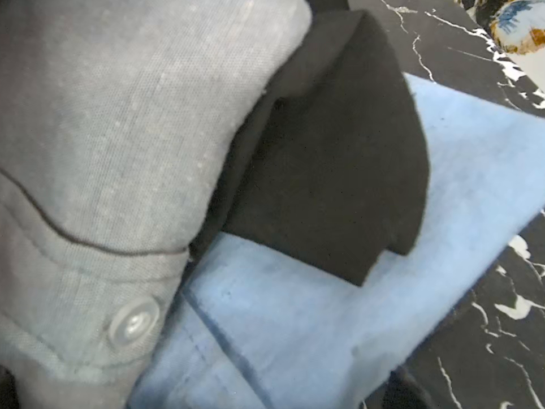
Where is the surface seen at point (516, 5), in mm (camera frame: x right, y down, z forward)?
(210, -166, 370)

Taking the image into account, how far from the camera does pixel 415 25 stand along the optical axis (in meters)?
0.334

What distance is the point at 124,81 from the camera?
0.244ft

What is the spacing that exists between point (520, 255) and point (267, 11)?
7.47 inches

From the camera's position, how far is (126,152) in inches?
3.02

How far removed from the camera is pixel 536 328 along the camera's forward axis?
0.644 feet

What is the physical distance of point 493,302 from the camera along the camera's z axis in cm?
20.1

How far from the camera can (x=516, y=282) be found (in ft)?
0.683

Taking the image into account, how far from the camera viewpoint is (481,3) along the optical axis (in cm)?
40.6

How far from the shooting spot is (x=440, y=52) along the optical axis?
31.2cm

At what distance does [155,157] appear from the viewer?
0.262ft

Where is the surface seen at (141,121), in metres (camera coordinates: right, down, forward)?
(-0.029, -0.017, 0.077)

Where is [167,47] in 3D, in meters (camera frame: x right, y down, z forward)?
(-0.023, -0.032, 0.077)
